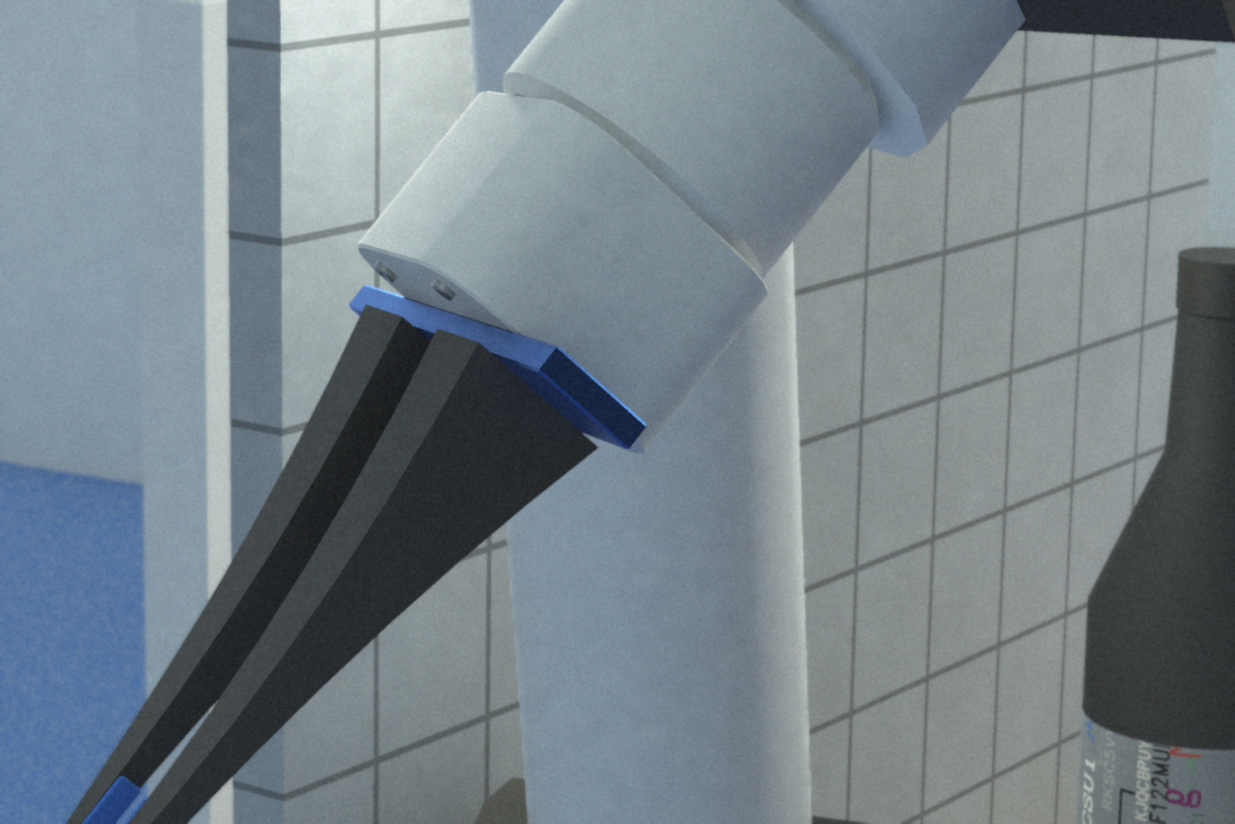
[INFO] viewer distance to the spot at pixel column 519, row 43 (inches): 35
[INFO] distance the spot at pixel column 1105, row 766 to the spot at pixel column 184, row 179 (inches): 50
[INFO] distance the spot at pixel column 686, row 693 to the spot at pixel column 516, row 794 (inches): 4
